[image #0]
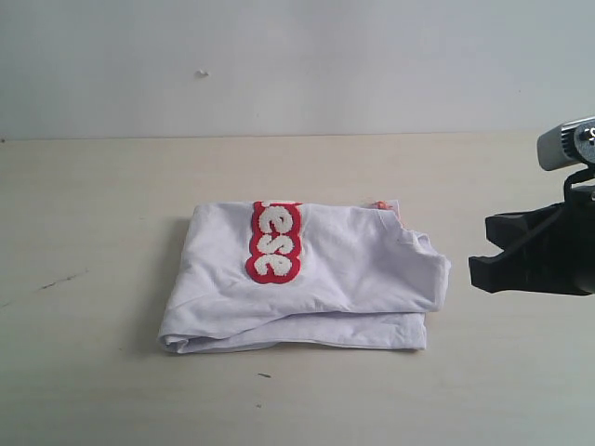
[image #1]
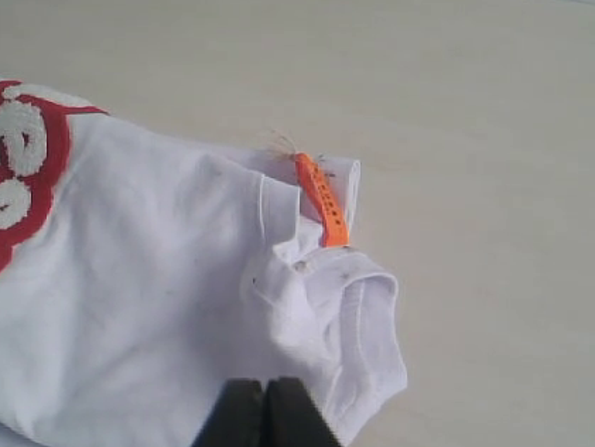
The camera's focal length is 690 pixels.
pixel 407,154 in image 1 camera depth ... 420 mm
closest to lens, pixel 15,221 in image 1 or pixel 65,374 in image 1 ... pixel 65,374 in image 1
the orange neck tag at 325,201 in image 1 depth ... 354 mm
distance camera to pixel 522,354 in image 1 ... 331 mm
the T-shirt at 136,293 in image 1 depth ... 322 mm
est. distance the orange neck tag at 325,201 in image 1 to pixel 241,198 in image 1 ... 47 mm
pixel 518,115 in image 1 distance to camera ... 443 mm
